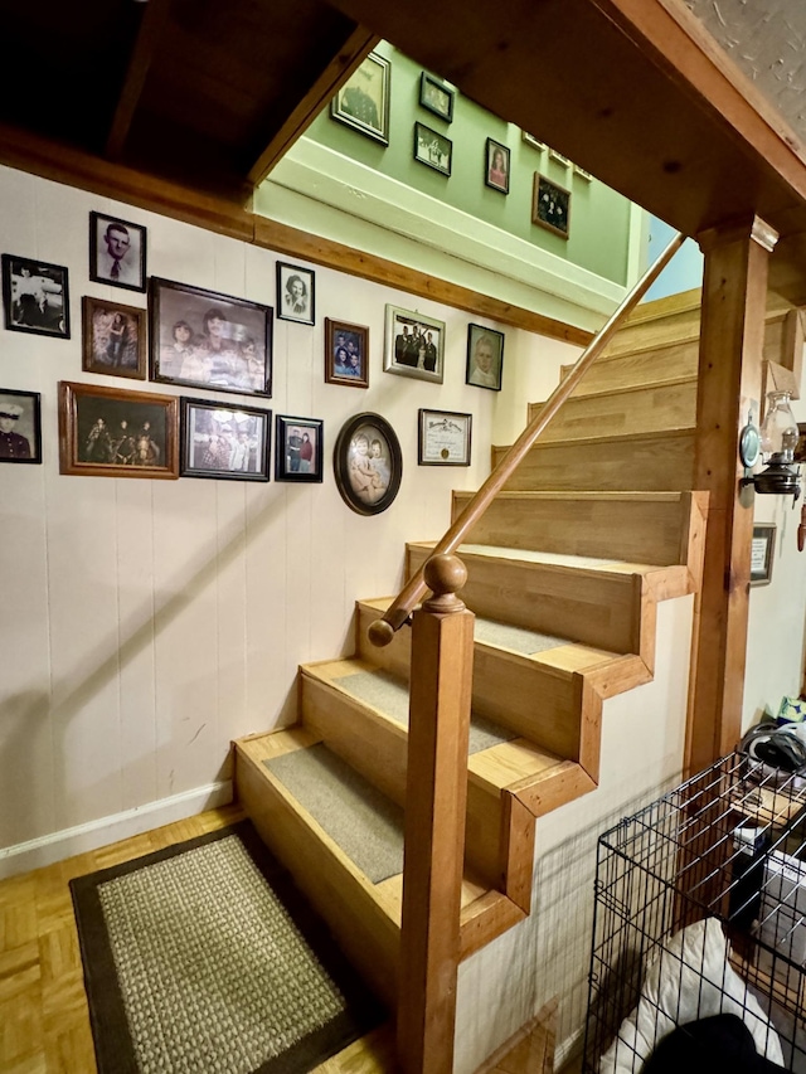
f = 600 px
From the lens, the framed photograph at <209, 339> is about 229 centimetres away.
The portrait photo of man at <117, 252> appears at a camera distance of 211 centimetres.
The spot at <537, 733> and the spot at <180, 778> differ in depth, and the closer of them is the spot at <537, 733>.
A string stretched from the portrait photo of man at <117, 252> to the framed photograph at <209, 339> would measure 41 centimetres.
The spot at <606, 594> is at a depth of 196 centimetres.
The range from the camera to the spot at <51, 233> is 200 centimetres.
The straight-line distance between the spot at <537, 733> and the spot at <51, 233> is 228 centimetres.
